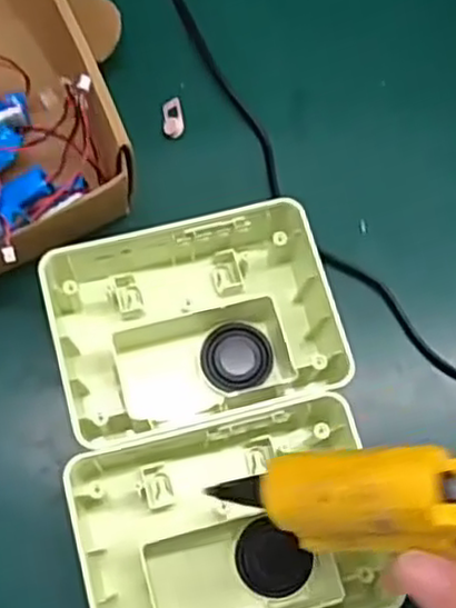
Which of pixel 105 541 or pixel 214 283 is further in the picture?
pixel 214 283

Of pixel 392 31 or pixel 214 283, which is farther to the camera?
pixel 392 31

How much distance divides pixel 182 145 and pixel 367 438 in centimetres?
20.4

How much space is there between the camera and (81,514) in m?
0.388

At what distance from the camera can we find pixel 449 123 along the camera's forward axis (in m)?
0.480

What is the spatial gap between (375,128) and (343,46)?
0.211ft

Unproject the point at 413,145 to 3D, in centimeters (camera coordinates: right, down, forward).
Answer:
(11.5, -9.8, 47.5)

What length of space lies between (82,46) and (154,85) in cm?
8.6

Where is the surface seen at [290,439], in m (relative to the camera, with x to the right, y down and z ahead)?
(0.032, 0.070, 0.391)

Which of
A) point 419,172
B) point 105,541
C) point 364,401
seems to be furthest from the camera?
point 419,172

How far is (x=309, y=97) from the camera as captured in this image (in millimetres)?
480

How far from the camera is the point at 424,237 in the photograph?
45.9 cm

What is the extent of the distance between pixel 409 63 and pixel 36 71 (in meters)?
0.234

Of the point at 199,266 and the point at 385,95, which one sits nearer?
the point at 199,266

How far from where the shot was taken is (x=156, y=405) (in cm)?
40.6

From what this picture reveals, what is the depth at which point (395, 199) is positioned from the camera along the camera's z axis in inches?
18.19

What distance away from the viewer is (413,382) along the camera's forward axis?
0.426 meters

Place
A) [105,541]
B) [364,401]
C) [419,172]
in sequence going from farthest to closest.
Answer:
[419,172], [364,401], [105,541]

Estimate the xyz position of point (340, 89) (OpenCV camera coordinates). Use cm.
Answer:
(7.1, -13.5, 48.3)

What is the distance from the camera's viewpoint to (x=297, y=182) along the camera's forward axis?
1.493 feet

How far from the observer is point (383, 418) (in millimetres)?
422

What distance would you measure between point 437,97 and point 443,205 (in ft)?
0.236

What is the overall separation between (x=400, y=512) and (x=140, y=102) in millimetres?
301
